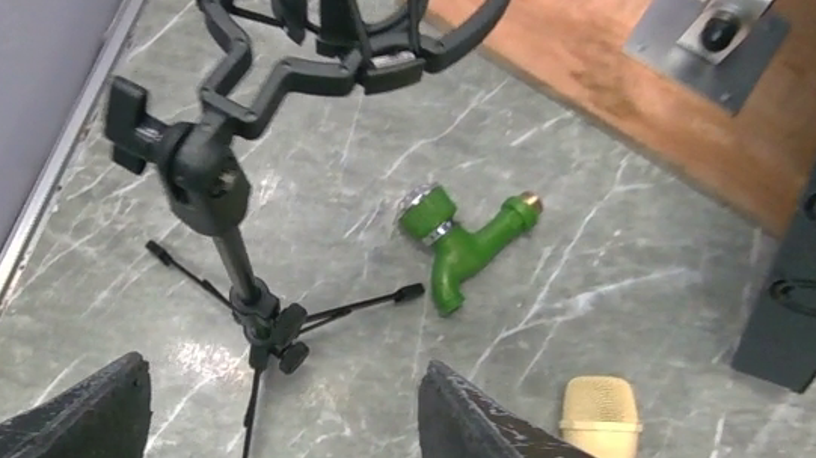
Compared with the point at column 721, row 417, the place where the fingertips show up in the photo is higher.
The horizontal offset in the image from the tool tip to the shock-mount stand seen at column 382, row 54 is 24mm right.
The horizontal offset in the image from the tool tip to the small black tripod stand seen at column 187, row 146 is 25mm left.
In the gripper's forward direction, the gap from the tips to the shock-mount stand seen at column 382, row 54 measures 81mm.
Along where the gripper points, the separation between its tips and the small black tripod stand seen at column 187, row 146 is 50mm.
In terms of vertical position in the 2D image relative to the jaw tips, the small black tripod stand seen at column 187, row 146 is further up.
